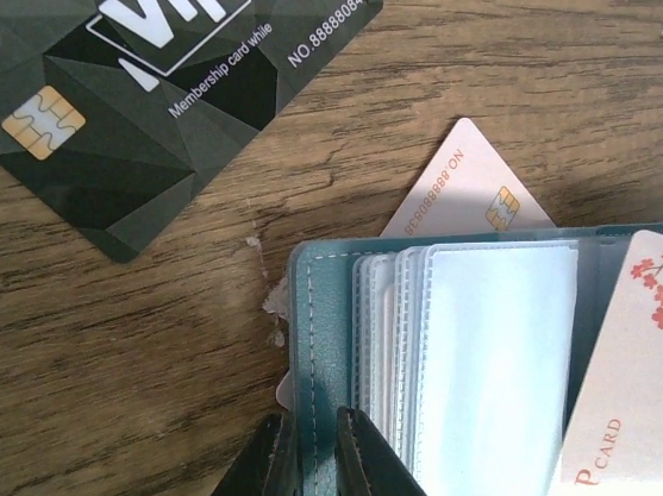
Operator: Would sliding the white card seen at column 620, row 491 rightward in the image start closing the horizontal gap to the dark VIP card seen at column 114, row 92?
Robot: no
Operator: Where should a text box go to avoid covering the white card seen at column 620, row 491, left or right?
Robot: left
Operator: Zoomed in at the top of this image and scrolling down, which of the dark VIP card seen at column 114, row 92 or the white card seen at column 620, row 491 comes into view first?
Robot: the dark VIP card
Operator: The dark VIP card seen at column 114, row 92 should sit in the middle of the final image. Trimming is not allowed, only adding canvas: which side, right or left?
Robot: left
